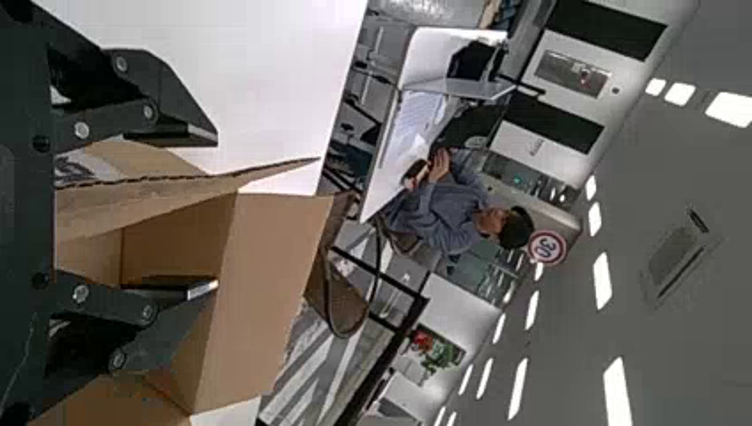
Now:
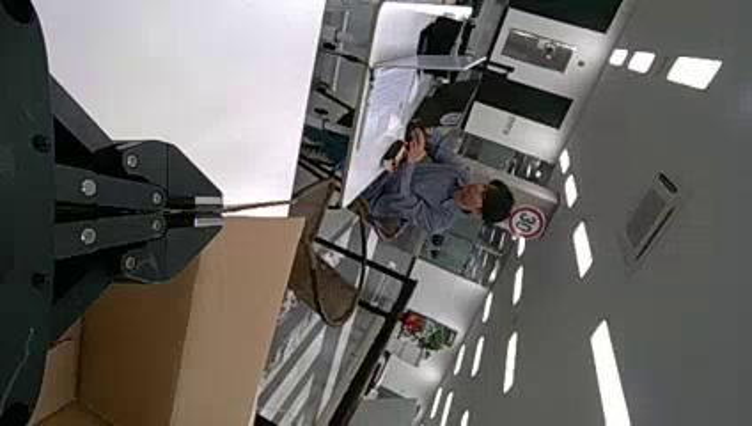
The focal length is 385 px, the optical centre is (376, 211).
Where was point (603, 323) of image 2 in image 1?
[618, 361]
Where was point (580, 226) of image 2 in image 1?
[602, 256]
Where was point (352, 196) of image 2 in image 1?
[370, 211]
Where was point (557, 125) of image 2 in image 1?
[586, 150]
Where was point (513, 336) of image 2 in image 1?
[523, 361]
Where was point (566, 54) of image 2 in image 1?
[601, 79]
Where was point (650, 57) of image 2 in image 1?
[689, 89]
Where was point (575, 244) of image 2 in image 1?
[595, 274]
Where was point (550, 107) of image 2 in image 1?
[581, 132]
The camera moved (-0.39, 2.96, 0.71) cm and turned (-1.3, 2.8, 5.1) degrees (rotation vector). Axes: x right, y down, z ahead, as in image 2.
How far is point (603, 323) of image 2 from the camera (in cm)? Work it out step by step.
In image 1: (618, 361)
Lens distortion: small
Without the rotation = (618, 361) rotated by (1.3, -2.8, -5.1) degrees = (602, 326)
Shift in y = 326 - 323 = 3 px, too small to triangulate
Depth by eye ~ 374.6 cm
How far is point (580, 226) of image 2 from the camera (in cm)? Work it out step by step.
In image 1: (602, 256)
Lens distortion: small
Without the rotation = (602, 256) rotated by (1.3, -2.8, -5.1) degrees = (580, 227)
Shift in y = 227 - 226 = 1 px, too small to triangulate
Depth by eye ~ 580.6 cm
